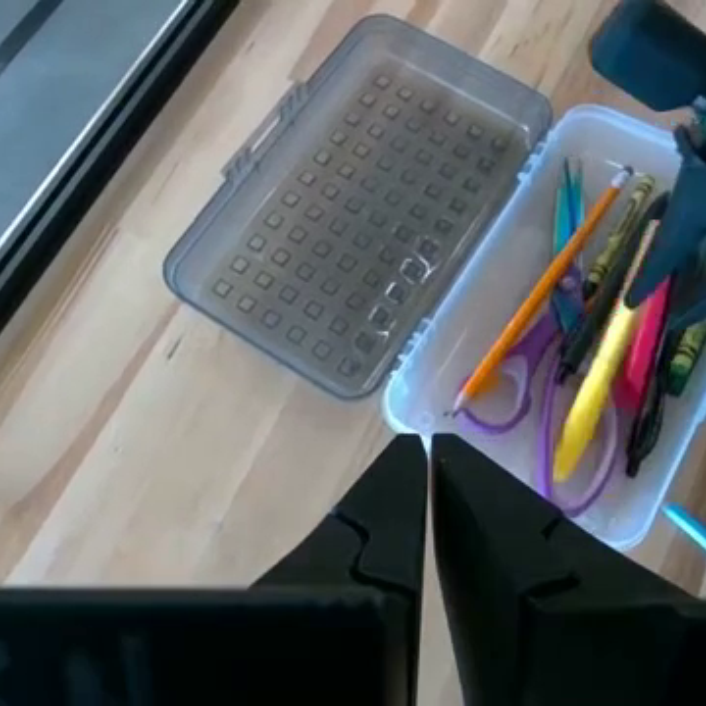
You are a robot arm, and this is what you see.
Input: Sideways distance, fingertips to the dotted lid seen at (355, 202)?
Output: Left 2.4 cm.
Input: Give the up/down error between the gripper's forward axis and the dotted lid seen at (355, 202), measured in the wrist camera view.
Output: Up 1.1 cm.
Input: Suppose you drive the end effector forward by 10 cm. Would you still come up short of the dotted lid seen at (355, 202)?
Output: Yes.
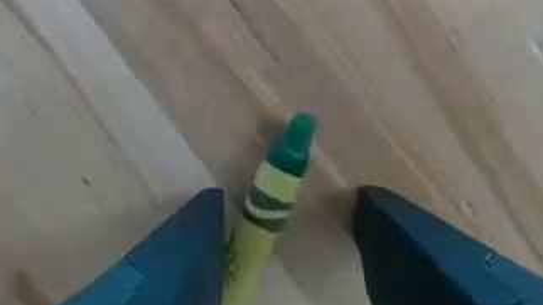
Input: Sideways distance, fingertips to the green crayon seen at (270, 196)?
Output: Left 0.4 cm.
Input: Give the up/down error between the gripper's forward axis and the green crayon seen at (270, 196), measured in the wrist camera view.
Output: Up 0.8 cm.
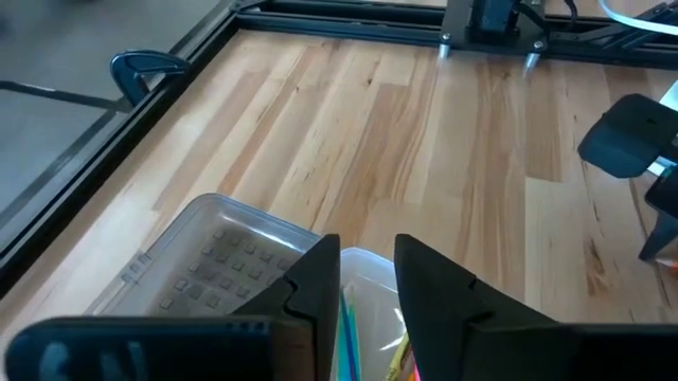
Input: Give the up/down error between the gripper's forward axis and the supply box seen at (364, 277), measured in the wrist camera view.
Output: Down 10.2 cm.
